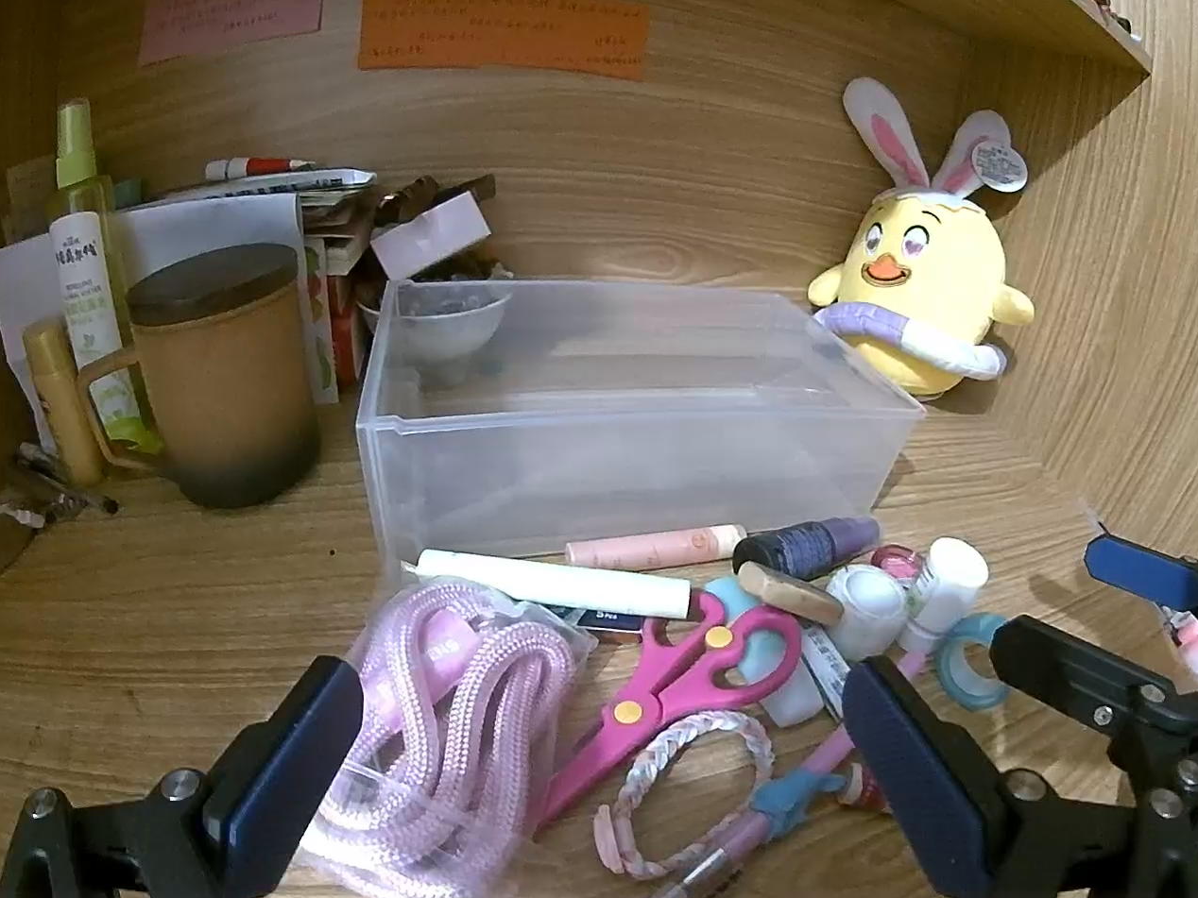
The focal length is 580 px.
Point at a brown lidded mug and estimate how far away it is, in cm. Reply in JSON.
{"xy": [227, 379], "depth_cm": 21.1}
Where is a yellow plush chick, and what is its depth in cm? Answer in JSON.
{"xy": [926, 294], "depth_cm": 36.5}
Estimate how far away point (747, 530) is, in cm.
27.7
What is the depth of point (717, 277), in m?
0.47
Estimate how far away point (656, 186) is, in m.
0.41
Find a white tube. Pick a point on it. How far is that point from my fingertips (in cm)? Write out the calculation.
Where the fingertips would meet: at (602, 650), depth: about 13.1 cm
White tube: at (557, 584), depth: about 21.6 cm
Ahead = object depth - fingertip depth = 21.6 - 13.1 = 8.5 cm
Right of the fingertips: about -1.7 cm
Down from the fingertips: about -0.3 cm
Distance = sqrt(ahead^2 + right^2 + down^2) = sqrt(8.5^2 + (-1.7)^2 + (-0.3)^2) = 8.7 cm
